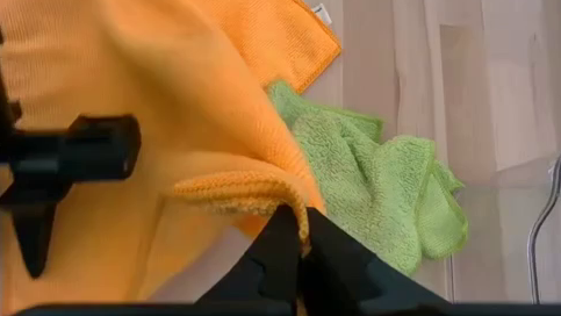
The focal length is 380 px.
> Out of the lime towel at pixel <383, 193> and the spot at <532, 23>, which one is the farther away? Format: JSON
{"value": "spot at <532, 23>"}
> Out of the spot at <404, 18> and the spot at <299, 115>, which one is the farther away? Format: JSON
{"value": "spot at <404, 18>"}
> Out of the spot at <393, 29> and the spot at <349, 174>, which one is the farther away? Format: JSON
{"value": "spot at <393, 29>"}
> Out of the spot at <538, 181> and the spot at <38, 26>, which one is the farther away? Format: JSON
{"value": "spot at <538, 181>"}
